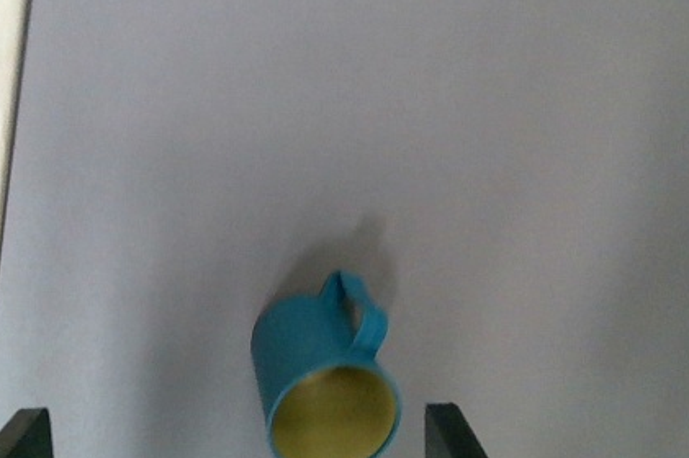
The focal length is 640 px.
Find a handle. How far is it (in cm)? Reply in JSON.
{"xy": [346, 287], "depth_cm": 39.4}
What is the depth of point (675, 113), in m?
0.460
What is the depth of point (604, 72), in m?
0.440
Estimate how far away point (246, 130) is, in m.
0.407
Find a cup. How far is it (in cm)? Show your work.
Pixel: (328, 429)
Opposite edges: (259, 387), (380, 366)
Span in the image = sqrt((380 - 259)^2 + (387 - 366)^2) = 123 px
Real span: about 7.4 cm
Distance = focal length * real span / span in the image = 640 * 7.4 / 123 = 38.5 cm
